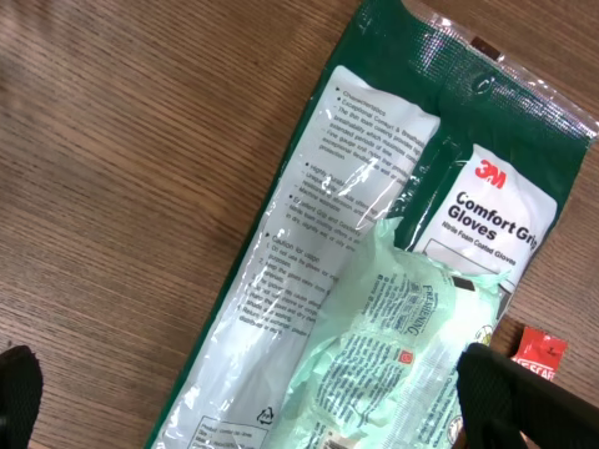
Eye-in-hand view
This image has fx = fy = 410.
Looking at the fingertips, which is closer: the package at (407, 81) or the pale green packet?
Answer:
the pale green packet
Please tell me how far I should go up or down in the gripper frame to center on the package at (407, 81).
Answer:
5.1 cm up
